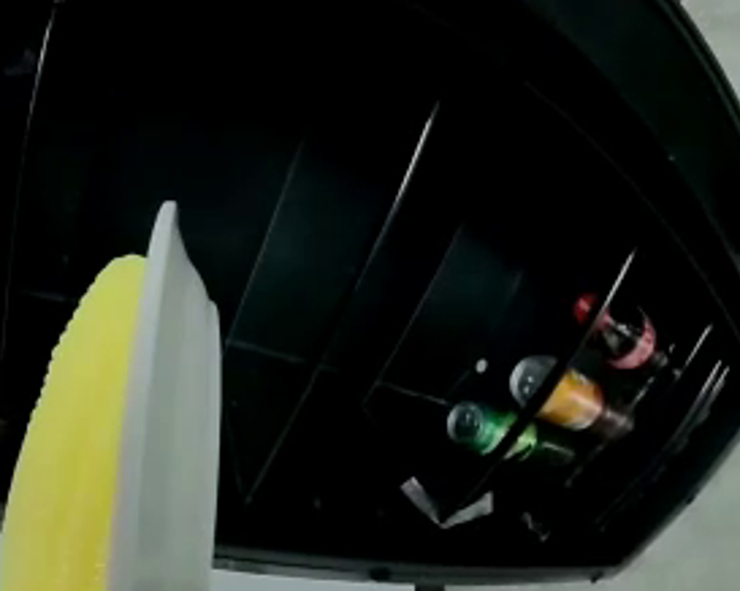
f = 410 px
the camera and the spot at x=239, y=348 less than 99 cm apart? Reply YES or NO. YES
Would you say the spot at x=220, y=565 or the spot at x=223, y=210 is farther from the camera? the spot at x=223, y=210
How far does the camera sit from the spot at x=44, y=291? ~36.8 cm
Range to the spot at x=315, y=304? ~50.4 cm
Is the spot at x=288, y=166 in excess of 20 cm from the lens? Reply YES or NO. YES
From where this photo was taken, how far away is the spot at x=296, y=315? ~49.8 cm
